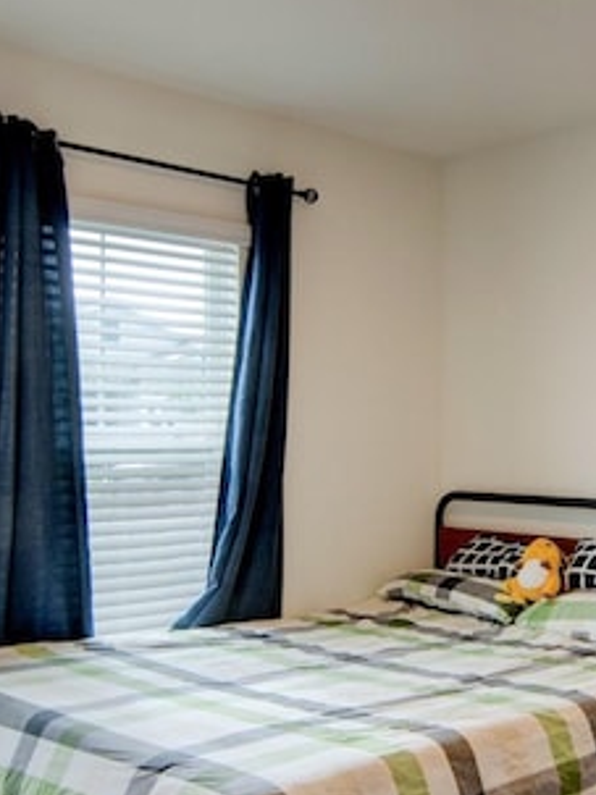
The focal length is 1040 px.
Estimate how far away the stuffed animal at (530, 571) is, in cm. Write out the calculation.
Edge pixels: (535, 538), (535, 602)
Physical size: about 23.9 cm
Size in pixels = 602 - 538 = 64 px
Distance from the camera = focal length * physical size / size in pixels = 1040 * 23.9 / 64 = 388.4 cm
